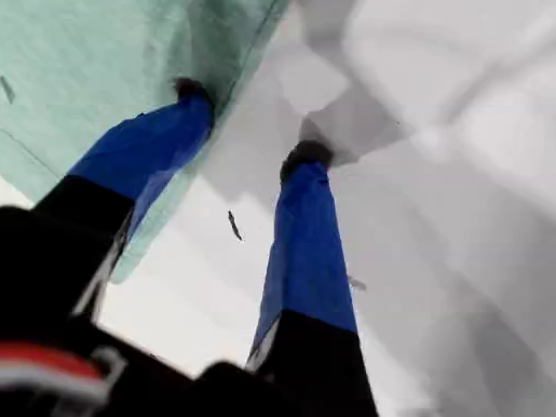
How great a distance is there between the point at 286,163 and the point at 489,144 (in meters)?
0.068

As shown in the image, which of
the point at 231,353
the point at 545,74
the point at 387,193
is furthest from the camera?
the point at 231,353

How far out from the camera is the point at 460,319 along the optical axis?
19.1 centimetres

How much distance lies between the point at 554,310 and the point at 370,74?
97 mm

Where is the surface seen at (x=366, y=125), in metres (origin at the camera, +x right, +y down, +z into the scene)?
(0.028, -0.026, 0.169)

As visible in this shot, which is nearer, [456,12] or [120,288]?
[456,12]

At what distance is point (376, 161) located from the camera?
0.571 feet

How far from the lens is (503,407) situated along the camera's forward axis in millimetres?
202

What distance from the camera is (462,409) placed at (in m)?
0.212

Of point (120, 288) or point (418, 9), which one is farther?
point (120, 288)

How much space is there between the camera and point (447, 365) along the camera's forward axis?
205 millimetres

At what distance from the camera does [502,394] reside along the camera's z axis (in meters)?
0.199

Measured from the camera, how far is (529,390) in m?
0.193

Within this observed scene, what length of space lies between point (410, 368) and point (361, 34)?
0.134 m

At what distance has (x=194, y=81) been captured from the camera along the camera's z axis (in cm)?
17.9

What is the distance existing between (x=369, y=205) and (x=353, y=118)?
3.2 cm

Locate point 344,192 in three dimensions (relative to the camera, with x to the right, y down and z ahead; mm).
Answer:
(24, -6, 186)

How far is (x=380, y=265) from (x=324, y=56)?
7.9 cm

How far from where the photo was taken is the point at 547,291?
0.558 feet

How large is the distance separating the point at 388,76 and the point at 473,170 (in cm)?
3.9

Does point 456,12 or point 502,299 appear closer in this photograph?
point 456,12

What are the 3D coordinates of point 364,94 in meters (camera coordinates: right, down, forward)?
(0.027, -0.035, 0.164)

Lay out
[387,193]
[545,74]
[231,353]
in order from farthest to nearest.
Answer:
[231,353] > [387,193] > [545,74]
